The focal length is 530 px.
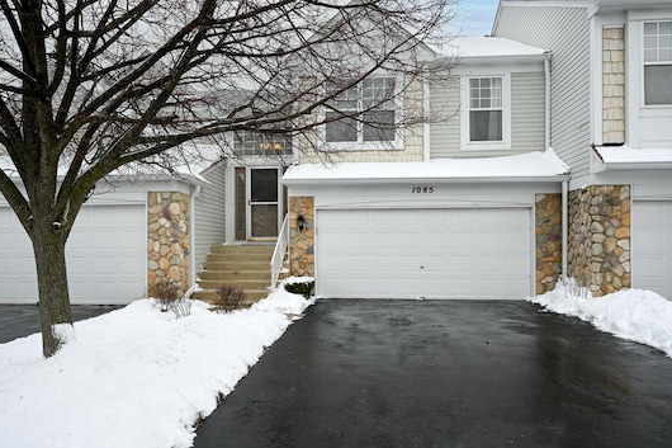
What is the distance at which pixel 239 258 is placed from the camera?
13297 mm

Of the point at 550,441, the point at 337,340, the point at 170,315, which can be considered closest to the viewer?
the point at 550,441

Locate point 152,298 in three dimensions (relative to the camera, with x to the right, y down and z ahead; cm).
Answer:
(-395, 161, 1145)

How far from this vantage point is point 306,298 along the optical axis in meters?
12.0

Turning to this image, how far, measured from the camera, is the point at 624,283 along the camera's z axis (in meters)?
10.5

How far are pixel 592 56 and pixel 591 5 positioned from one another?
1.04 meters

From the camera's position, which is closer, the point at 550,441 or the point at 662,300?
the point at 550,441

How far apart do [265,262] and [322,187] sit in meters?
2.28

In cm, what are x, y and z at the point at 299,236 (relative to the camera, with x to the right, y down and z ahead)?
(-86, 30, 1271)

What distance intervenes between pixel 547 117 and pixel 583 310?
16.0ft

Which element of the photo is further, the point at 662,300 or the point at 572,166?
the point at 572,166

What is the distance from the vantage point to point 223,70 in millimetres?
6187

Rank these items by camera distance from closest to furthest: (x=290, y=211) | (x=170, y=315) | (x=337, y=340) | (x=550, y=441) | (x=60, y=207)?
(x=550, y=441)
(x=60, y=207)
(x=337, y=340)
(x=170, y=315)
(x=290, y=211)

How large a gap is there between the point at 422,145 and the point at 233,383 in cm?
847

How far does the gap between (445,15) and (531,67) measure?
27.4 ft

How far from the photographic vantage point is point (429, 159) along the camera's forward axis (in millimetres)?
12952

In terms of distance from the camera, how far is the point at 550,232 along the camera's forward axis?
12241mm

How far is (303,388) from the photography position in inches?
234

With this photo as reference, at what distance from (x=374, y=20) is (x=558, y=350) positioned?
17.2ft

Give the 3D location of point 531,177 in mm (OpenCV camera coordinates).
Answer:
(4298, -1036, 11886)

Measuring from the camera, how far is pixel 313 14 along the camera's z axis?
5680 mm

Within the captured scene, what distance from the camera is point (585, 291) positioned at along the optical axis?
426 inches
